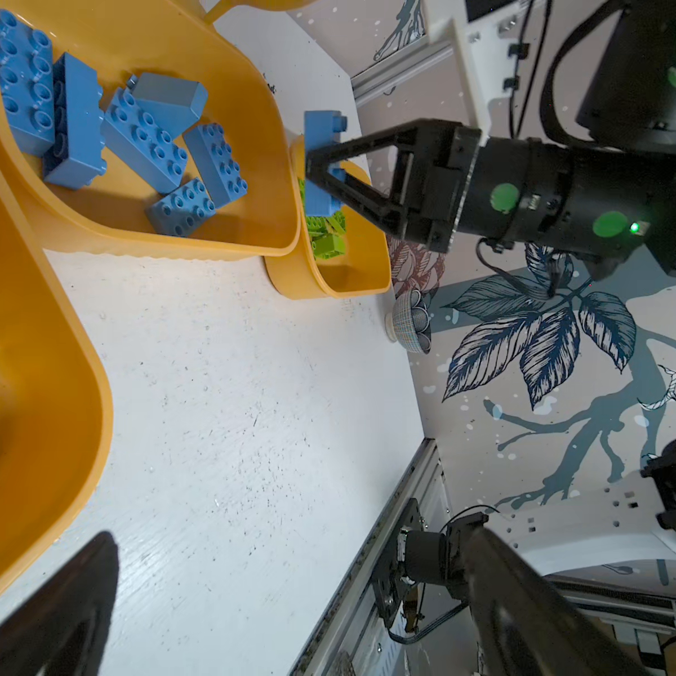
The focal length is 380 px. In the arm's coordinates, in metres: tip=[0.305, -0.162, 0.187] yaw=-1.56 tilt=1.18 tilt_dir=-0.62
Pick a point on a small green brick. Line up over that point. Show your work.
Small green brick: pixel (329, 245)
Where the gripper would land: (64, 529)
Error right in the image ≈ 0.285 m
Error up in the image ≈ 0.285 m
Image right, in the arm's axes = (cos(yaw), sin(yaw)) = (cos(-1.56), sin(-1.56)) = (0.011, -1.000)
Image up, in the arm's axes = (-sin(yaw), cos(yaw)) = (1.000, 0.011)
Move = error right × image right + error up × image up = 0.285 × (0.011, -1.000) + 0.285 × (1.000, 0.011) = (0.288, -0.282) m
New position = tip + move = (0.305, -0.162) + (0.288, -0.282) = (0.593, -0.444) m
Distance to move = √(0.288² + (-0.282)²) = 0.403 m
Lined up already (within 0.02 m)? 0.403 ≥ 0.02, so no
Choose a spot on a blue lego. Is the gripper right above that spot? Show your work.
Blue lego: pixel (205, 142)
Where the gripper would land: (64, 529)
Error right in the image ≈ 0.079 m
Error up in the image ≈ 0.275 m
Image right, in the arm's axes = (cos(yaw), sin(yaw)) = (cos(-1.56), sin(-1.56)) = (0.011, -1.000)
Image up, in the arm's axes = (-sin(yaw), cos(yaw)) = (1.000, 0.011)
Move = error right × image right + error up × image up = 0.079 × (0.011, -1.000) + 0.275 × (1.000, 0.011) = (0.276, -0.076) m
New position = tip + move = (0.305, -0.162) + (0.276, -0.076) = (0.581, -0.238) m
Distance to move = √(0.276² + (-0.076)²) = 0.286 m
Lined up (within 0.02 m)? 0.286 ≥ 0.02, so no
